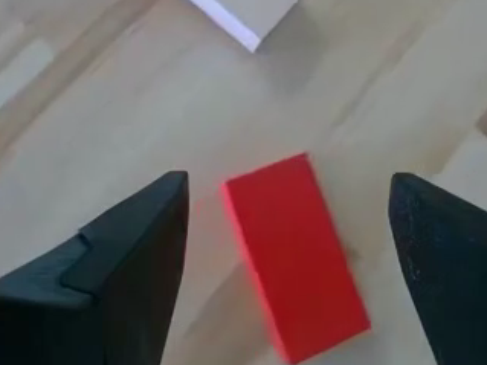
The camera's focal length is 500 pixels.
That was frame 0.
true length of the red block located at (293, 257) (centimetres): 6.1
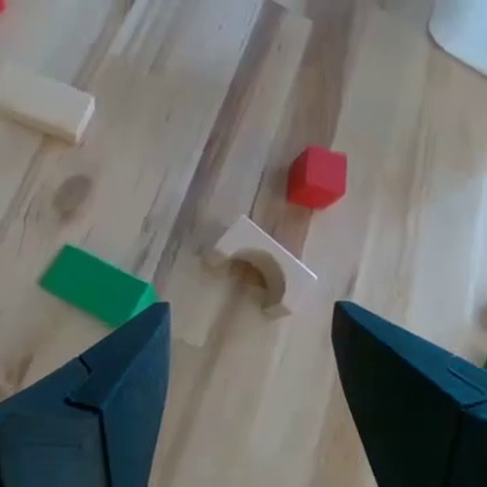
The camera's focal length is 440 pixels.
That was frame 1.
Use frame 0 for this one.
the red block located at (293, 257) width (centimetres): 3.1
